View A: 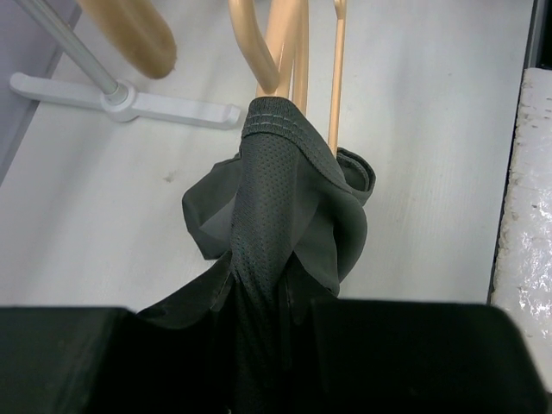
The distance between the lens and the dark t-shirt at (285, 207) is 4.2 in.
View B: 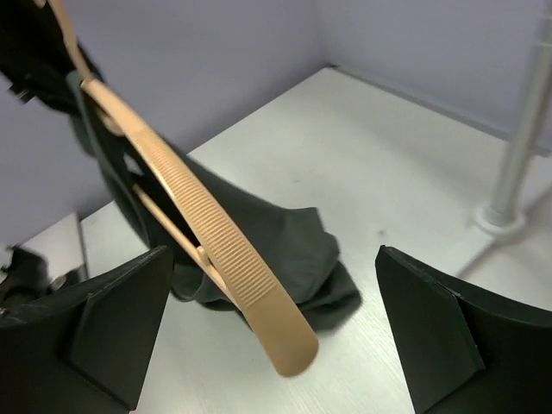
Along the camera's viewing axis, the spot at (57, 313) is 3.0 in out.
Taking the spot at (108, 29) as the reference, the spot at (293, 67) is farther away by 9.5 in.
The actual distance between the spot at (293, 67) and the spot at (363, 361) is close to 28.3 in.
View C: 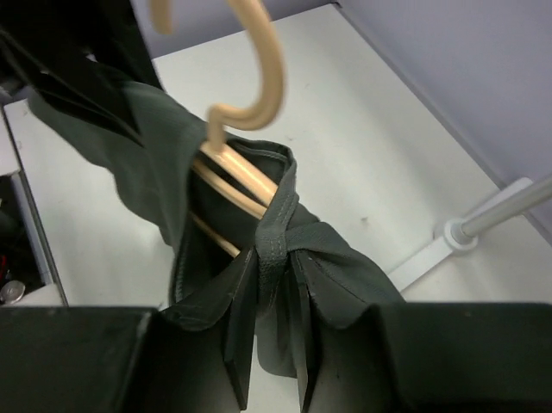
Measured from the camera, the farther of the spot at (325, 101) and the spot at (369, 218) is the spot at (325, 101).
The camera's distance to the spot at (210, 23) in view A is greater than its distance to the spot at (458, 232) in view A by 4.4 in.
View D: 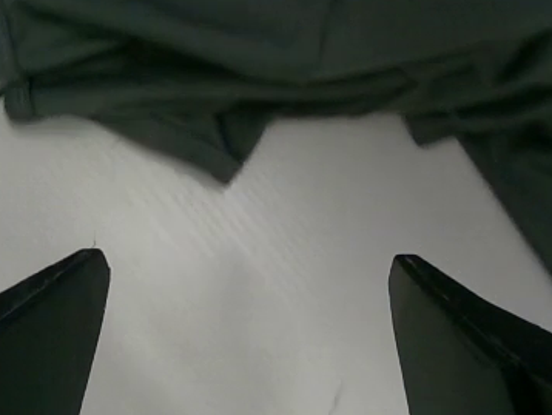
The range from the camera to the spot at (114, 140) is 10.2 in.
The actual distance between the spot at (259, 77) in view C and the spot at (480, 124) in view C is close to 16.6 in.
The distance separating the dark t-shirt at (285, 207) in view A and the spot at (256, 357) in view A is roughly 1.8 in.
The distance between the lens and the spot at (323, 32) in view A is 20.0 in.
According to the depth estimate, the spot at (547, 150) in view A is 17.0 in from the camera.
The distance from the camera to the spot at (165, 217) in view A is 18.6 in.
